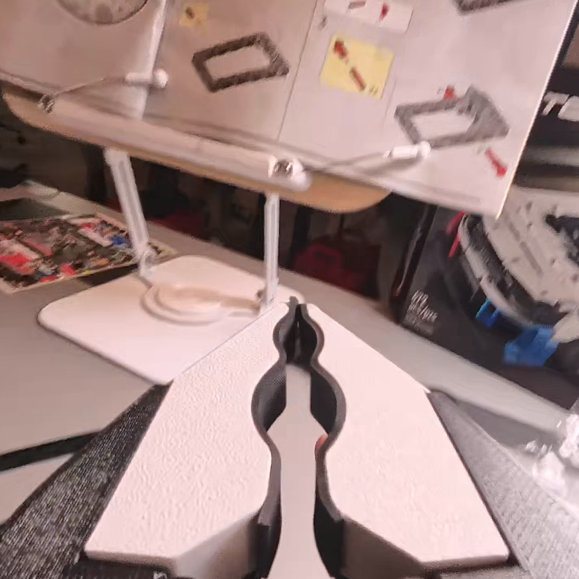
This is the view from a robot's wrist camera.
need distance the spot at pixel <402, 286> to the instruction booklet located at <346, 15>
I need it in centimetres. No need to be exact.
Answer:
Roughly 28 cm in a straight line.
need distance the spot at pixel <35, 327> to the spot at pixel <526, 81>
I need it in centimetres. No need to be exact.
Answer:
Roughly 40 cm in a straight line.
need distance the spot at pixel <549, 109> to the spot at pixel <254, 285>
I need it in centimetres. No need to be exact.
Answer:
Roughly 32 cm in a straight line.
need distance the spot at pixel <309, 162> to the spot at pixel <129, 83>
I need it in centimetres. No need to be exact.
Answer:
Roughly 14 cm in a straight line.
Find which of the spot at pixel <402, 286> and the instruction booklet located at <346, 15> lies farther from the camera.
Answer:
the spot at pixel <402, 286>
